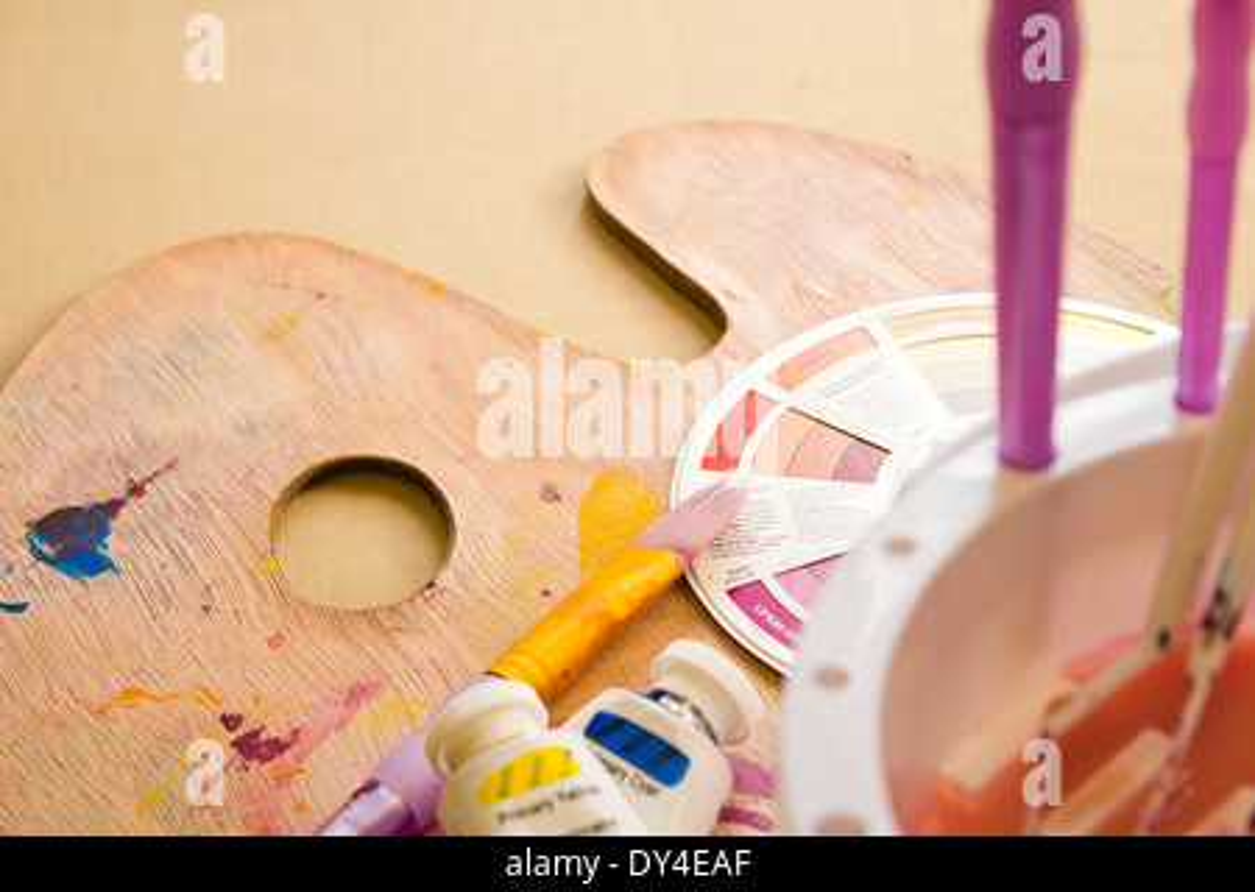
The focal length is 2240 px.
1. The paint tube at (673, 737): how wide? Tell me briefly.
Maybe 3.0 centimeters.
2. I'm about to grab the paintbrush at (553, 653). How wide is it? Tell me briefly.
Maybe 1.3 centimeters.
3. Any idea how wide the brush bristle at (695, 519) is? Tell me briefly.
That'd be about 1.1 centimeters.
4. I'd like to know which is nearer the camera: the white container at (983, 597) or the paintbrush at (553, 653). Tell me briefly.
Going with the white container.
